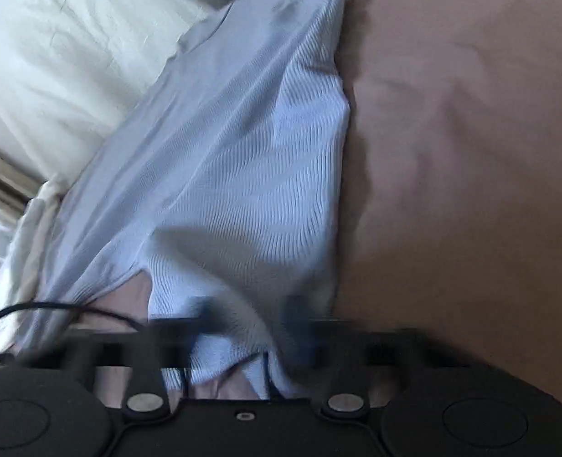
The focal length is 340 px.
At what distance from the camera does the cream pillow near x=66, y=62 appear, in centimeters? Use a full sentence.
From the lens, the cream pillow near x=66, y=62 is about 76.5 cm away.
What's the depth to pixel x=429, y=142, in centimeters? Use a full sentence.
Pixel x=429, y=142 sits 14.6 cm from the camera.
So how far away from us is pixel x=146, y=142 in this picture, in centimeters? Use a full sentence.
Along the camera's viewing axis, pixel x=146, y=142 is 42.5 cm out.
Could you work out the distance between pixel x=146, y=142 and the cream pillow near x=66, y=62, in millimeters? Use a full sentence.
Between pixel x=146, y=142 and the cream pillow near x=66, y=62, the distance is 671 mm.
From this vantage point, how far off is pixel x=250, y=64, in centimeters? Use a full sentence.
Along the camera's viewing axis, pixel x=250, y=64 is 32.3 cm out.
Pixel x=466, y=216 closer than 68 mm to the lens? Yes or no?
no
